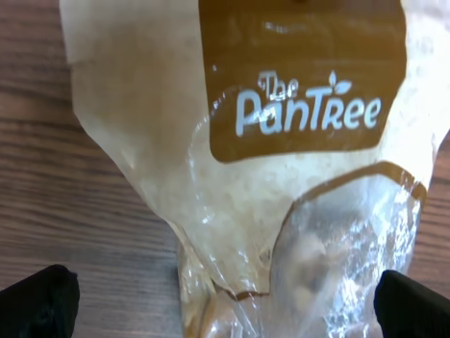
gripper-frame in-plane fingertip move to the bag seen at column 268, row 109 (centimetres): right 1; up 5
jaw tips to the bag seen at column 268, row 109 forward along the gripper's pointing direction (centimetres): 2
